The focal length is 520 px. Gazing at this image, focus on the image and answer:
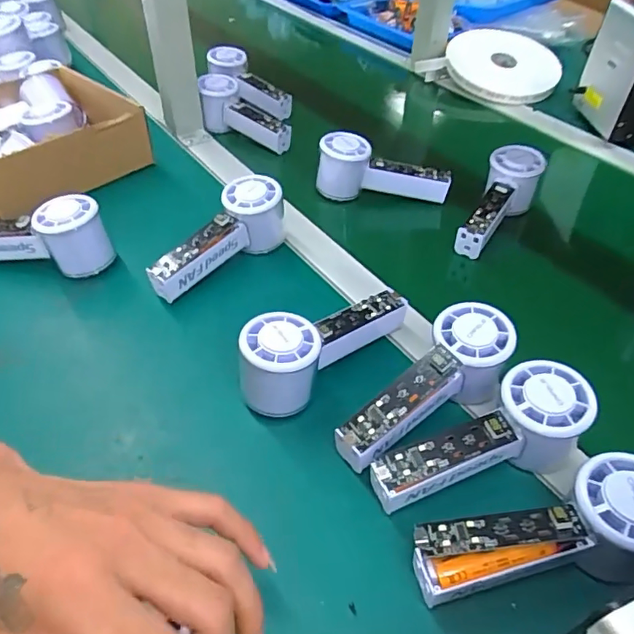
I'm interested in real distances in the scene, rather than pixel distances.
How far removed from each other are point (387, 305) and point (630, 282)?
25.8cm

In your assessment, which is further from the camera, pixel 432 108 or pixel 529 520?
pixel 432 108

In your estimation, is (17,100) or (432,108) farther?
(432,108)

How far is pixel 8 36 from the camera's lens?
789 millimetres

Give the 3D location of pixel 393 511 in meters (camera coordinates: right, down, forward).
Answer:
(0.050, 0.126, 0.338)

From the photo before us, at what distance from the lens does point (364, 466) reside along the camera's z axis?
1.176ft

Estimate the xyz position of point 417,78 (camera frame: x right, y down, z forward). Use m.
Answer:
(0.175, -0.413, 0.903)

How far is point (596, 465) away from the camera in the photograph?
1.000 feet

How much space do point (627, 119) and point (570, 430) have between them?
0.57 meters

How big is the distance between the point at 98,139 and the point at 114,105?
0.09 meters

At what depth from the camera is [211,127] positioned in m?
0.72

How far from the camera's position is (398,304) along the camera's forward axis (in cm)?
43.7

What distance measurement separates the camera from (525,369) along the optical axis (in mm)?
351

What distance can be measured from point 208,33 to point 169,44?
0.48 meters

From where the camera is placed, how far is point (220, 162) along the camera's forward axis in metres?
0.68

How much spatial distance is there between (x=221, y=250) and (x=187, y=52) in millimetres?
298

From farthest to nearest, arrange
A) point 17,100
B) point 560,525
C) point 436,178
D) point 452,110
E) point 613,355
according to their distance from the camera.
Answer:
1. point 452,110
2. point 17,100
3. point 436,178
4. point 613,355
5. point 560,525

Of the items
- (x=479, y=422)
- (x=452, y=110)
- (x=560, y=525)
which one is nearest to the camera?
(x=560, y=525)

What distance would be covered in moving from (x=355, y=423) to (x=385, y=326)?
109 millimetres

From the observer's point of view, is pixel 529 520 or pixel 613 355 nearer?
pixel 529 520

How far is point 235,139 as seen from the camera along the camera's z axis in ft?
2.37

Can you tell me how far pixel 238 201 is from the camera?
495 mm

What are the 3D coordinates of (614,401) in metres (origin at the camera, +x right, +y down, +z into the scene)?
(0.288, 0.082, 0.505)
